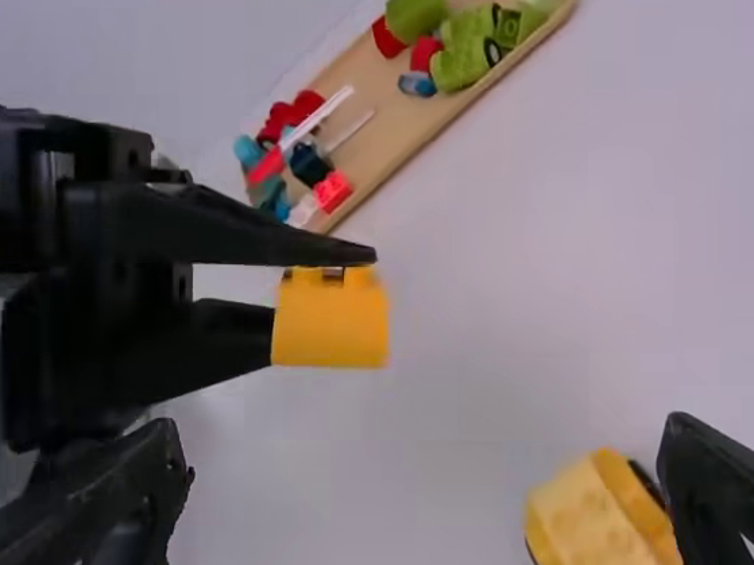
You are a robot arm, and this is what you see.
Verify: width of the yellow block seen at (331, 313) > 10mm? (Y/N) Y
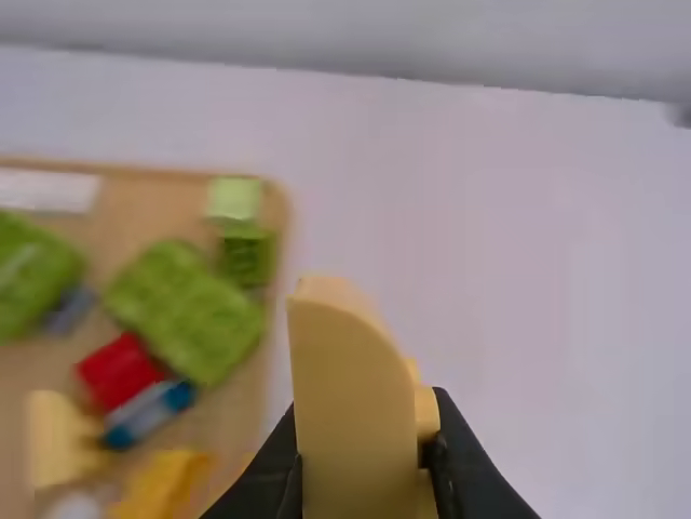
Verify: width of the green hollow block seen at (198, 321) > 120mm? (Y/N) N
